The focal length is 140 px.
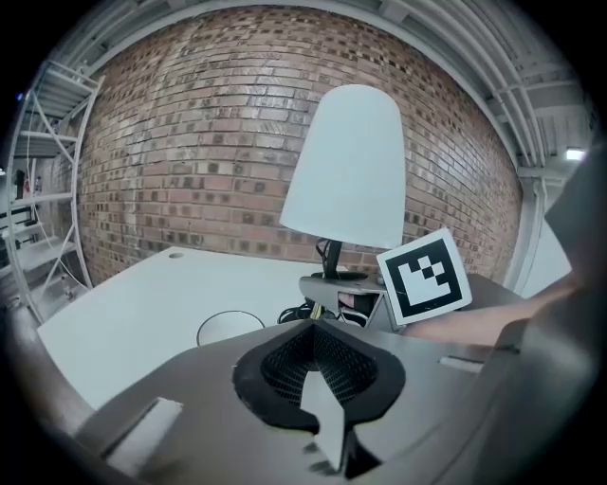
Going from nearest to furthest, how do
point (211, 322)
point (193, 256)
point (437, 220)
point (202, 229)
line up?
point (211, 322) < point (193, 256) < point (202, 229) < point (437, 220)

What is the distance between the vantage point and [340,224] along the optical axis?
4.90 inches

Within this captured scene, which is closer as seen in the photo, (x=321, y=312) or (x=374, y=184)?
(x=374, y=184)

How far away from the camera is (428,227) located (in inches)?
26.44

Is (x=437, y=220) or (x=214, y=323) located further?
(x=437, y=220)

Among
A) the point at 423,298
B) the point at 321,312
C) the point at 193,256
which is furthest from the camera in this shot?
the point at 193,256

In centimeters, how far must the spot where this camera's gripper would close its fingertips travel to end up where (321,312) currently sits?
11.0

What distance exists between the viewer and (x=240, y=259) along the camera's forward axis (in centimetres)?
54.9

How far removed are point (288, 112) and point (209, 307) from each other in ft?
2.342

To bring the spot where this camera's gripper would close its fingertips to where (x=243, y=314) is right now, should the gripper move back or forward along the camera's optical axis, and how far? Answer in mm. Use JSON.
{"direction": "forward", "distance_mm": 57}

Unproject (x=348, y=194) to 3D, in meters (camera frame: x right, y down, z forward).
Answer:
(0.037, -0.044, 0.122)

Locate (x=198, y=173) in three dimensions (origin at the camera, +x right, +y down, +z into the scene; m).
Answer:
(-0.444, -0.287, 0.471)

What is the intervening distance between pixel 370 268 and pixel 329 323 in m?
0.659

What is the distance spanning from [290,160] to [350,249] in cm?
45.8

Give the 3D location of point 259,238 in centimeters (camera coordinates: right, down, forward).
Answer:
(-19.7, -2.2, 57.5)

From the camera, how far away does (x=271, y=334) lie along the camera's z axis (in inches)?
3.31

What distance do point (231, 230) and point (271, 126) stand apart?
45.3 centimetres

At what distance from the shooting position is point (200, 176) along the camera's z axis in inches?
18.72

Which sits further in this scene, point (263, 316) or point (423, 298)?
point (263, 316)

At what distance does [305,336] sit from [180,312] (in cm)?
31.6

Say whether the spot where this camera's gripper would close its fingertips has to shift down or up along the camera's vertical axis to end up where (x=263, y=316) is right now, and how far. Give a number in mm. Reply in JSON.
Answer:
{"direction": "down", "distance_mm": 111}

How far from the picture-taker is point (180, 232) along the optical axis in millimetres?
519

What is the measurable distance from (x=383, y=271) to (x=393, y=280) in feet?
0.037

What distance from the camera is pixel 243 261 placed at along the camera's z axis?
53.4 cm

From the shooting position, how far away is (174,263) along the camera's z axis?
39.4 cm

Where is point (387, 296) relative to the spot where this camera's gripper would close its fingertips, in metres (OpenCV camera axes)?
(0.062, -0.008, 0.001)

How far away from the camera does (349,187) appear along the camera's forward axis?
12.1 centimetres
